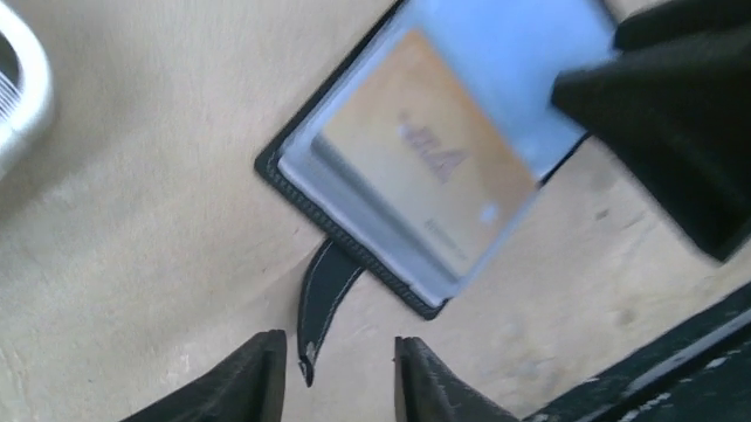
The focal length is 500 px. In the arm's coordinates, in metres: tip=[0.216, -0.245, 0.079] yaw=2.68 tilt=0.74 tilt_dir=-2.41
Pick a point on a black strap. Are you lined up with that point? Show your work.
Black strap: pixel (335, 269)
Going straight down, the gripper lands at: (297, 297)
Offset right in the picture ≈ 0.016 m
Offset up in the picture ≈ 0.011 m
Picture right, in the arm's axes = (cos(yaw), sin(yaw)) = (cos(2.68), sin(2.68)) = (-0.895, 0.445)
Picture up, in the arm's axes = (-sin(yaw), cos(yaw)) = (-0.445, -0.895)
Move = offset right × picture right + offset up × picture up = 0.016 × (-0.895, 0.445) + 0.011 × (-0.445, -0.895) = (-0.019, -0.003) m
Goal = tip + move = (0.216, -0.245) + (-0.019, -0.003) = (0.197, -0.248) m
Distance to move = √((-0.019)² + (-0.003)²) = 0.019 m
Lined up (within 0.02 m)? 0.019 < 0.02, so yes
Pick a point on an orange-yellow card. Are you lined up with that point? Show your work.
Orange-yellow card: pixel (411, 137)
Going straight down, the gripper lands at: (297, 297)
Offset right in the picture ≈ 0.041 m
Offset up in the picture ≈ 0.064 m
Picture right, in the arm's axes = (cos(yaw), sin(yaw)) = (cos(2.68), sin(2.68)) = (-0.895, 0.445)
Picture up, in the arm's axes = (-sin(yaw), cos(yaw)) = (-0.445, -0.895)
Move = offset right × picture right + offset up × picture up = 0.041 × (-0.895, 0.445) + 0.064 × (-0.445, -0.895) = (-0.065, -0.039) m
Goal = tip + move = (0.216, -0.245) + (-0.065, -0.039) = (0.151, -0.284) m
Distance to move = √((-0.065)² + (-0.039)²) = 0.076 m
Lined up (within 0.02 m)? 0.076 ≥ 0.02, so no
